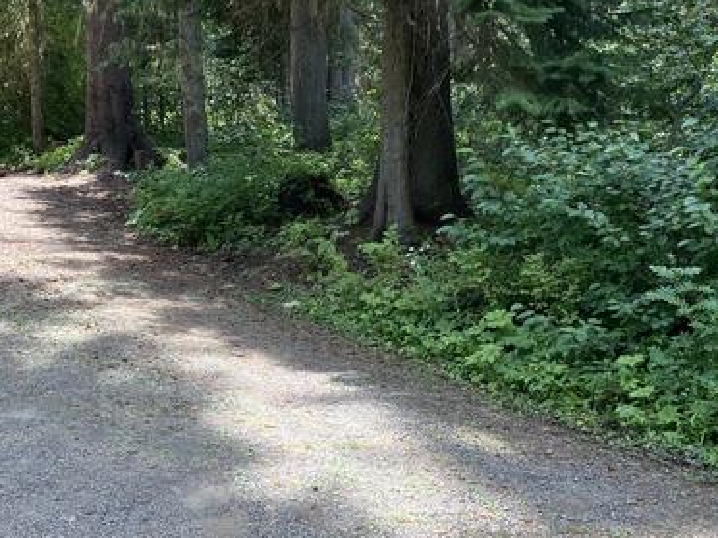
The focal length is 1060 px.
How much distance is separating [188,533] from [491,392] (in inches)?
119

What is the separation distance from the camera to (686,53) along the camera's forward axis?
10.4 metres

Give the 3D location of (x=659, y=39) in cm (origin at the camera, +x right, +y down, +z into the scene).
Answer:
(293, -223, 1056)

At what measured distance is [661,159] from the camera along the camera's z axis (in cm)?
818

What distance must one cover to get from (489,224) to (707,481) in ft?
13.3

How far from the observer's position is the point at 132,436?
19.7 ft

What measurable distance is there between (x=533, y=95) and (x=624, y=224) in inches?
81.1

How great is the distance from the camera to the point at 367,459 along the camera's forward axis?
223 inches

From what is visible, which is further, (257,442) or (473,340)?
(473,340)

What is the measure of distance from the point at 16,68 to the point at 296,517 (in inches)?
821

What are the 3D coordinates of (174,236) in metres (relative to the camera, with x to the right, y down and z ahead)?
(-2.26, -0.40, 12.95)

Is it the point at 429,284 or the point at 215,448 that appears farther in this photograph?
the point at 429,284

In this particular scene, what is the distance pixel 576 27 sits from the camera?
977 cm

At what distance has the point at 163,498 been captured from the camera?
5.08 m

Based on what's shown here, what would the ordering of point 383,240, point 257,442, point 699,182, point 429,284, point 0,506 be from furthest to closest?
point 383,240 → point 429,284 → point 699,182 → point 257,442 → point 0,506

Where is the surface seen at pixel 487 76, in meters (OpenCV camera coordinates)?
(1.19, -1.78, 10.00)

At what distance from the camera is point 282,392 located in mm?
6938

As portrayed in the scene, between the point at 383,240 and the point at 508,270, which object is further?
the point at 383,240

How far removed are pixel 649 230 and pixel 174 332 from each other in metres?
3.79

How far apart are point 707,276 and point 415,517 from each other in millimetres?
3579

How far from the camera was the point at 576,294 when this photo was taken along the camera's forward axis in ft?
25.8

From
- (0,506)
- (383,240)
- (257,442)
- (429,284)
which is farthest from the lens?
(383,240)

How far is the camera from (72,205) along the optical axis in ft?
52.2
